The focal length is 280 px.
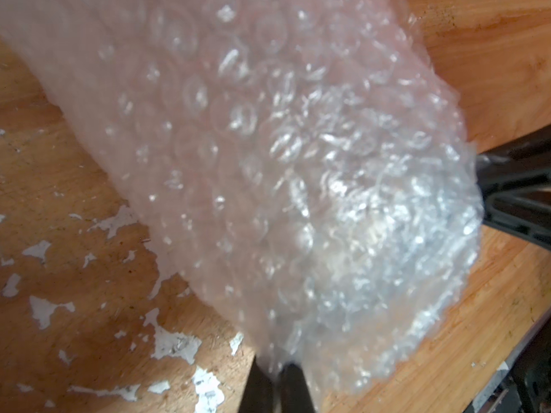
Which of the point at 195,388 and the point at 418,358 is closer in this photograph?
the point at 195,388

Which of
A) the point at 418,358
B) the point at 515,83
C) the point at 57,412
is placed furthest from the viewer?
the point at 515,83

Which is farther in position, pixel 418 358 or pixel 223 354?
pixel 418 358

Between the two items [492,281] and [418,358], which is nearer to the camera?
[418,358]

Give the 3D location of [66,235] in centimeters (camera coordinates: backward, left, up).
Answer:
(-12.6, 9.2, -1.2)

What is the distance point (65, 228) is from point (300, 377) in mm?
115

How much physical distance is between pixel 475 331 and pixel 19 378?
28.3 centimetres

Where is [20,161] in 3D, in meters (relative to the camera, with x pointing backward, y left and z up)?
(-0.122, 0.109, 0.018)

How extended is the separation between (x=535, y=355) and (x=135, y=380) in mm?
314

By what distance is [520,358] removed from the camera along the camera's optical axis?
24.6cm

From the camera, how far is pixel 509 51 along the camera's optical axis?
0.291 m

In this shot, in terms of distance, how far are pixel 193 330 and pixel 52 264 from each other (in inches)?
2.64

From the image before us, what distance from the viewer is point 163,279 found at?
13.9 centimetres

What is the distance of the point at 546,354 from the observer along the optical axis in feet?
0.819

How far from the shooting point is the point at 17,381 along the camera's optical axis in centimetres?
11.4

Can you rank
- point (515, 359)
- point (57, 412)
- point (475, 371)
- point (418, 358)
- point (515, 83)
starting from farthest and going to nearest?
1. point (515, 83)
2. point (515, 359)
3. point (475, 371)
4. point (418, 358)
5. point (57, 412)

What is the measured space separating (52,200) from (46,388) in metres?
0.072

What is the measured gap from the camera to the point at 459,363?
21.2cm

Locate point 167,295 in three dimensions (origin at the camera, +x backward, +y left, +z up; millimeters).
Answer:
(-139, 52, -40)

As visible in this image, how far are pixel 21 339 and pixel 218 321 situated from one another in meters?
0.080

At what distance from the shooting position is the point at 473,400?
21.8 cm

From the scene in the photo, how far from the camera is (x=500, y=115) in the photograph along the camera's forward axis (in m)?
0.270

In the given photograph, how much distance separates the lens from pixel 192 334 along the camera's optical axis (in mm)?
141
